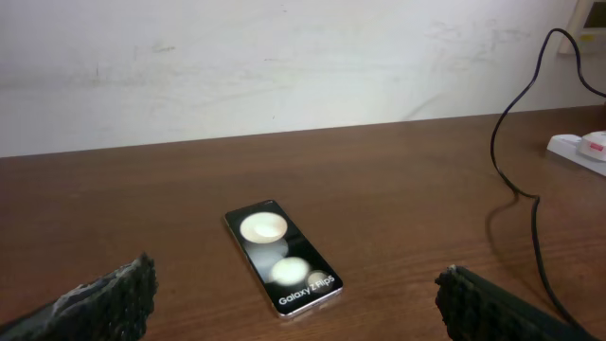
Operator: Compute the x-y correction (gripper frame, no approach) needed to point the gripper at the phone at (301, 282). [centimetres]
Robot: left by 0.2 centimetres, down by 15.8 centimetres
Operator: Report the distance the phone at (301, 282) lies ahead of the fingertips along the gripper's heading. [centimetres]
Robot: 15.1 centimetres
